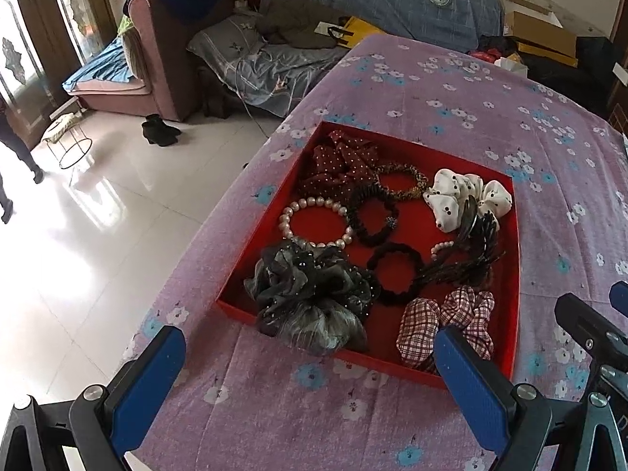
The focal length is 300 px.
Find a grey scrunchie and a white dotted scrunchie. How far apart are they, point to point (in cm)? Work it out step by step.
Grey scrunchie: pixel (308, 292), depth ≈ 18.7 cm
White dotted scrunchie: pixel (467, 201), depth ≈ 26.2 cm
Difference in the image plane ≈ 17.2 cm
Depth difference = 26.2 - 18.7 = 7.5 cm
Total distance = sqrt(difference in the image plane^2 + depth difference^2) = sqrt(17.2^2 + 7.5^2) = 18.8 cm
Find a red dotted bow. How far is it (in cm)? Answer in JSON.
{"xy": [342, 162], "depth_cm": 29.4}
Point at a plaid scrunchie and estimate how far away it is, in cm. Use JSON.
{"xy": [448, 316], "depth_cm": 20.4}
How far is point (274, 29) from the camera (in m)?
1.373
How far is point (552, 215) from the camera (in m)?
0.293
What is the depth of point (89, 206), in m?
1.387
